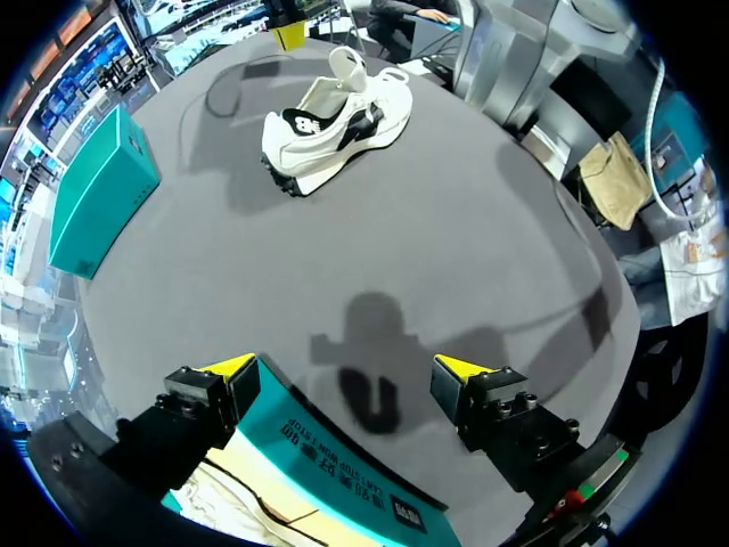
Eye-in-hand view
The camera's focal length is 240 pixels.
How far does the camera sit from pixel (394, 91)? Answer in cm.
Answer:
31.3 cm
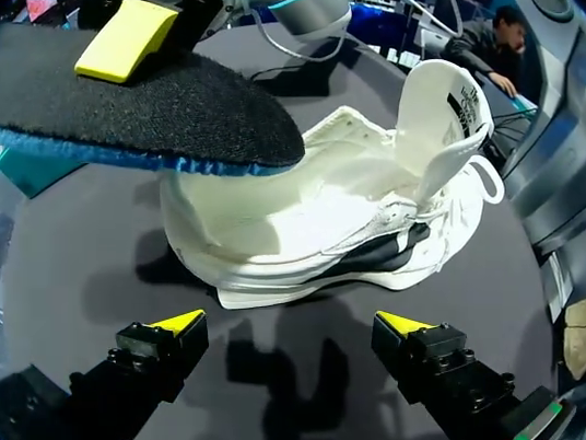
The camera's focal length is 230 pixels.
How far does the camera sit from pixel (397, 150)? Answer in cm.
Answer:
15.4 cm
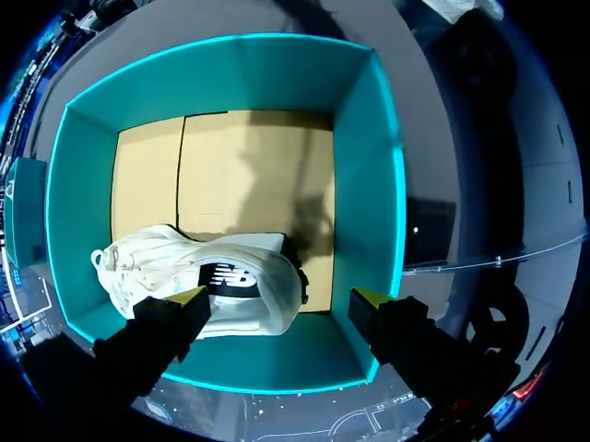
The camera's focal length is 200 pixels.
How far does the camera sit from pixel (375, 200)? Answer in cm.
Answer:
14.5 cm
